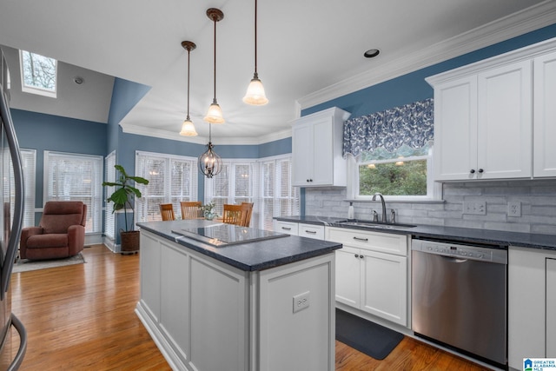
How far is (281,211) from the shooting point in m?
6.18

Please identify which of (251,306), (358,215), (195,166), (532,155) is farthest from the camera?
(195,166)

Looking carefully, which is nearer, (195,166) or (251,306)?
(251,306)

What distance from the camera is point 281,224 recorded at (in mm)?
3537

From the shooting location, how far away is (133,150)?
5.57 meters

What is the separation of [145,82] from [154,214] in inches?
131

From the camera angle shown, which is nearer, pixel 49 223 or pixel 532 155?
pixel 532 155

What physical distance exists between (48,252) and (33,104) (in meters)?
3.26

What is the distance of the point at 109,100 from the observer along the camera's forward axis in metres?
6.05

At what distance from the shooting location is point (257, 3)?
79.9 inches

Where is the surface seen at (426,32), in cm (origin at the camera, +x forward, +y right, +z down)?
(238, 136, -141)

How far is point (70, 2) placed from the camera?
2.06m

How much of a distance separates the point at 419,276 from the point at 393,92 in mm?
2001

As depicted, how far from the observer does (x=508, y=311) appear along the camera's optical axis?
1.75 meters

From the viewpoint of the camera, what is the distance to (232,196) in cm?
684

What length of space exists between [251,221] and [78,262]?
11.8ft

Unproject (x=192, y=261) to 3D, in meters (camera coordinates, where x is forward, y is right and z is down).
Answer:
(1.69, -0.56, 0.49)

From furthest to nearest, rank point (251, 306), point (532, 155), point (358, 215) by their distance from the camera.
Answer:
point (358, 215) > point (532, 155) > point (251, 306)

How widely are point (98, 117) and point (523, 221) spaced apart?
7.80 m

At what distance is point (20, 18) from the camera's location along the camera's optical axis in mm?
2242

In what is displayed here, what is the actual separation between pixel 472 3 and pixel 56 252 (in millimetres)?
6566

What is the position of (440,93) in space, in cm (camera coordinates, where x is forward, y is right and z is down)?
(237, 149, -84)
